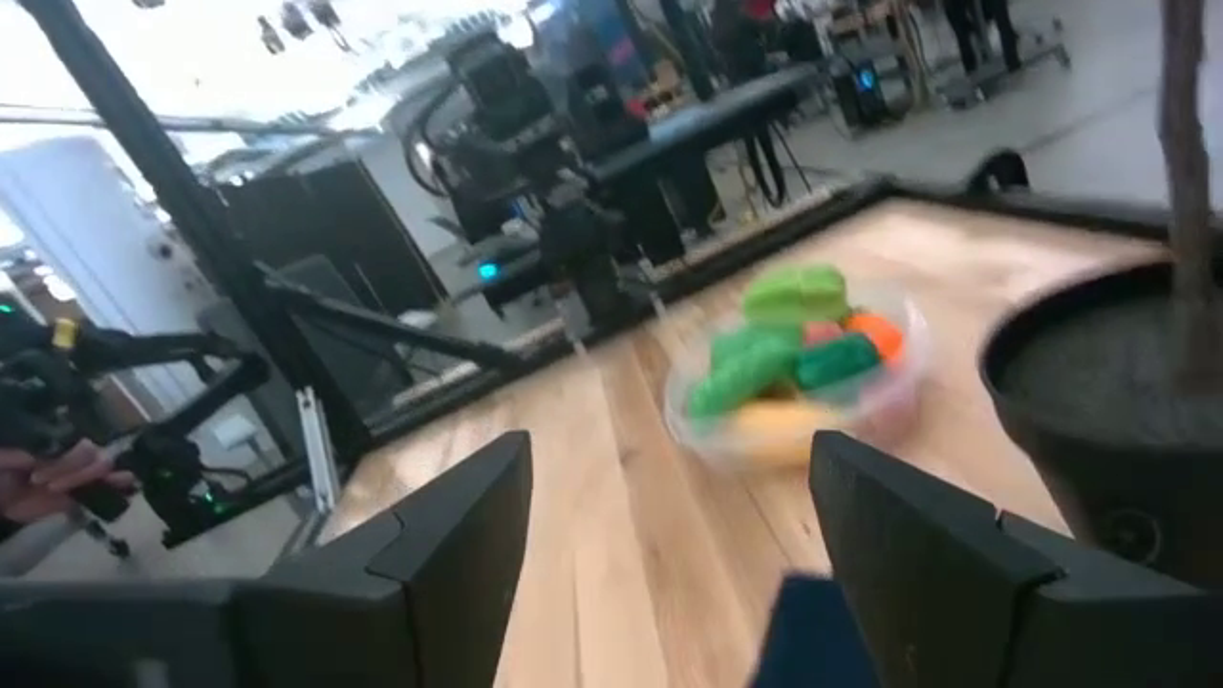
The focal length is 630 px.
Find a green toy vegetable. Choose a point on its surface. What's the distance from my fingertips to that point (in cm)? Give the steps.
Where the fingertips would meet: pixel (674, 454), depth ≈ 10.9 cm
Green toy vegetable: pixel (795, 295), depth ≈ 43.8 cm
Forward = object depth - fingertip depth = 43.8 - 10.9 = 32.9 cm
Right of the fingertips ≈ 11.7 cm
Down from the fingertips ≈ -5.6 cm
Distance = √(forward² + right² + down²) = √(32.9² + 11.7² + (-5.6)²) = 35.4 cm
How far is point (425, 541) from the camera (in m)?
0.066
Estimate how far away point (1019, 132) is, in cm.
330.4
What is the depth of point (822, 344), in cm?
39.0
